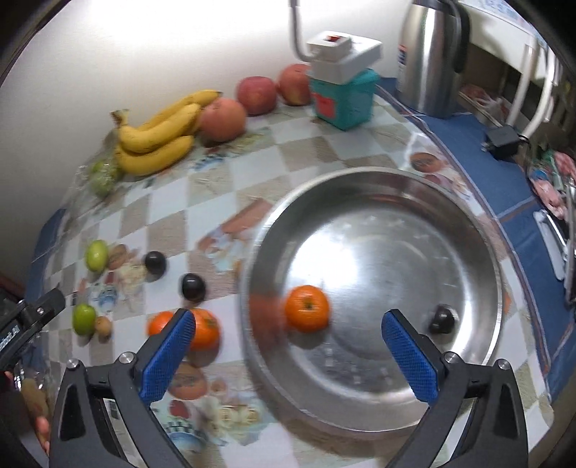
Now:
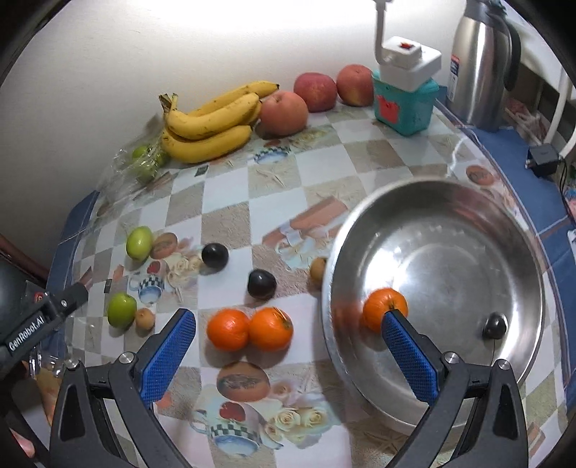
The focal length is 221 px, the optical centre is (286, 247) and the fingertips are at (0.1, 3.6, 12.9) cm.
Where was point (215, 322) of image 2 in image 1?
[153, 325]
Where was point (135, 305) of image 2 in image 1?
[94, 314]
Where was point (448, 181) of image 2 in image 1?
[381, 171]
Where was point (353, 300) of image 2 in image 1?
[275, 298]
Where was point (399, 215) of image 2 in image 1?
[325, 210]
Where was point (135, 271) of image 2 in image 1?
[95, 283]
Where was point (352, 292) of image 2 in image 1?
[274, 291]
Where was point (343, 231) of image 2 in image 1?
[262, 231]
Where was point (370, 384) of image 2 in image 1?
[297, 383]
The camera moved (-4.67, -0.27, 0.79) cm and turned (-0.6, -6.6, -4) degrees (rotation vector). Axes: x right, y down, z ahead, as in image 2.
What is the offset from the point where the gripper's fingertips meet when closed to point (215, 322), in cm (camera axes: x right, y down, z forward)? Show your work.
Match in image 1: (153, 325)
Lens distortion: too large to triangulate
Estimated depth ≈ 17.1 cm
Right of the camera ≈ -6.0 cm
Down from the camera ≈ 6.2 cm
Offset = (right, down, depth) - fingertips = (-6.0, 6.2, 17.1) - (0.1, 3.6, 12.9) = (-6.1, 2.6, 4.2) cm
Between the fingers? no
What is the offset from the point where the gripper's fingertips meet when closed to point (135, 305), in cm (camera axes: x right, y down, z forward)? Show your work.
Match in image 1: (94, 314)
Lens distortion: too large to triangulate
Estimated depth ≈ 22.5 cm
Right of the camera ≈ -19.2 cm
Down from the camera ≈ 7.3 cm
Offset = (right, down, depth) - fingertips = (-19.2, 7.3, 22.5) - (0.1, 3.6, 12.9) = (-19.3, 3.7, 9.6) cm
Between the fingers? no
